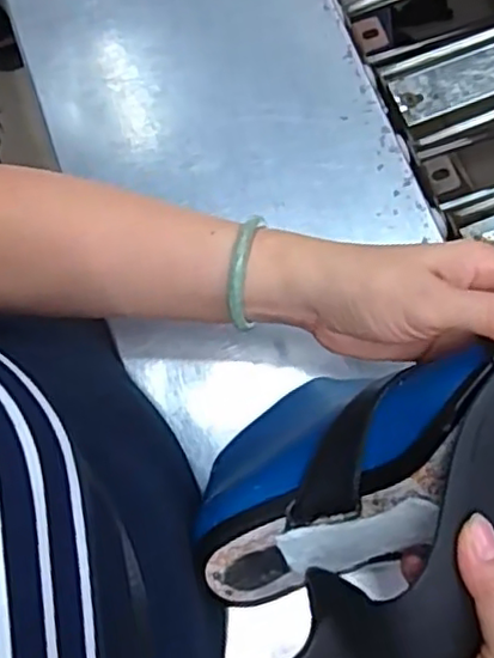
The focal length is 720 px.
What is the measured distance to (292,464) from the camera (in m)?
0.400

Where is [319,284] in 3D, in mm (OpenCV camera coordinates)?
(35, -23, 338)

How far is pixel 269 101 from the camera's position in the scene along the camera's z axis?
0.523 metres

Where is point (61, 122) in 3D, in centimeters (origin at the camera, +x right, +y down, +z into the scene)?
(-14.0, -15.9, 54.0)

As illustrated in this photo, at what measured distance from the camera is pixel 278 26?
529 millimetres

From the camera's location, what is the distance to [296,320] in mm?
364

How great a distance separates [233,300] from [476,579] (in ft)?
0.529

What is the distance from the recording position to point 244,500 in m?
0.405

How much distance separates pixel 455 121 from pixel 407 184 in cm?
8.6

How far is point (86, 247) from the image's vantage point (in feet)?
1.197

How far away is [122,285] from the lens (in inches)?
14.58

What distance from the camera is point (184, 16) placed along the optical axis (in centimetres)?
54.0

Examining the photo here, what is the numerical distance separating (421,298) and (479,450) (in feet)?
0.229

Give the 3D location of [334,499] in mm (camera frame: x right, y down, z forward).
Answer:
(45, 83, 385)

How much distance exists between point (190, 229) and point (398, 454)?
0.150 meters

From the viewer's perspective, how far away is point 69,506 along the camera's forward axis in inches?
10.17

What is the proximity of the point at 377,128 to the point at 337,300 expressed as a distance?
231 millimetres
